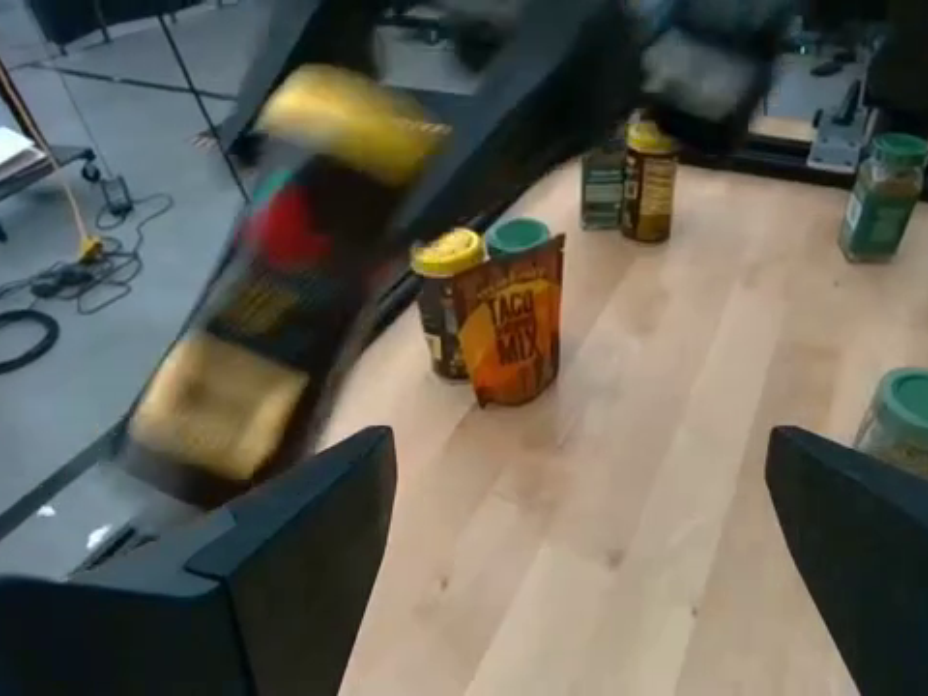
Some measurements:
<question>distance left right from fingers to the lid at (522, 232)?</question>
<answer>10 millimetres to the left.</answer>
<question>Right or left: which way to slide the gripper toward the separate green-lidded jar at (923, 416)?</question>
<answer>Right.</answer>
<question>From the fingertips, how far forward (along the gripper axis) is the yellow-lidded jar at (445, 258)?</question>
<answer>309 millimetres.</answer>
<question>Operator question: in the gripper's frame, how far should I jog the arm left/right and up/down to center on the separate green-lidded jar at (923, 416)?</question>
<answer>177 millimetres to the right, 71 millimetres down.</answer>
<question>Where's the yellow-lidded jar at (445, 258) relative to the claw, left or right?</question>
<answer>Left.</answer>
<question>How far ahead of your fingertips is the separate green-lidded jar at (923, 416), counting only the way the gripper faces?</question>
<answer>168 millimetres.</answer>
